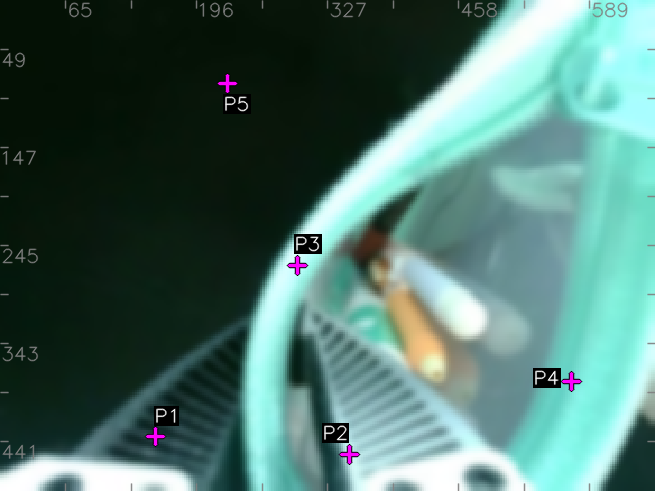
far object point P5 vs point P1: point P5
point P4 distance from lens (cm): 11.8
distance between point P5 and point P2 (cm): 16.7
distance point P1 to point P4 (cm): 8.8
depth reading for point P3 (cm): 10.8
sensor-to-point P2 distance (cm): 8.7
